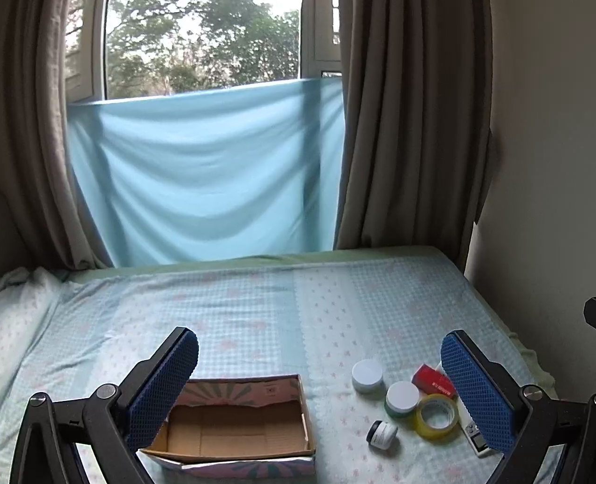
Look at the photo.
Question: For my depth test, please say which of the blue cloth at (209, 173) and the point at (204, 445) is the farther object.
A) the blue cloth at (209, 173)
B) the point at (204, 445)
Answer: A)

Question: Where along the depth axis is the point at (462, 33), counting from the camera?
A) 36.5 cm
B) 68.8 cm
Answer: B)

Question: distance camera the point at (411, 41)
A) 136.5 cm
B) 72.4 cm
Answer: B)

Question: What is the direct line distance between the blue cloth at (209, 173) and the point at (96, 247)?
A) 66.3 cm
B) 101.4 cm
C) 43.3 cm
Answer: A)

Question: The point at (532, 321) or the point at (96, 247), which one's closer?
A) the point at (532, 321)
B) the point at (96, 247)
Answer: A)

